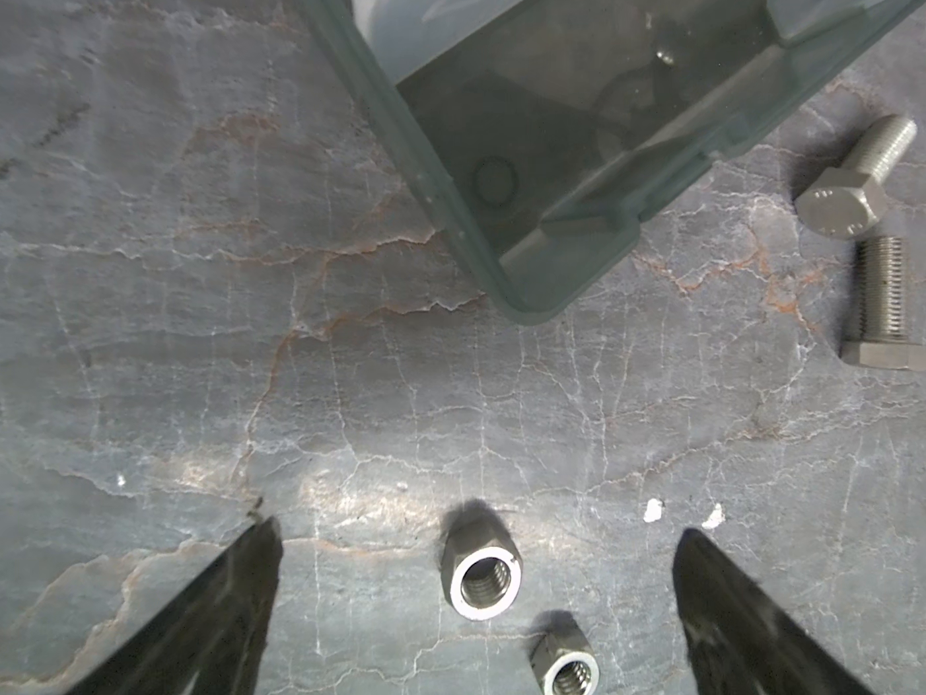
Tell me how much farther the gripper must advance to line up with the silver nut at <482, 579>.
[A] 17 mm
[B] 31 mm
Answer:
B
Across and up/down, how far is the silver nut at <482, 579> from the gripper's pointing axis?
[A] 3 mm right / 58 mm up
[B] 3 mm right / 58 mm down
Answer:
B
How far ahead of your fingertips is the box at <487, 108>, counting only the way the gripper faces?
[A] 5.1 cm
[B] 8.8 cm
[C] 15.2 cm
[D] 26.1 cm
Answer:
B
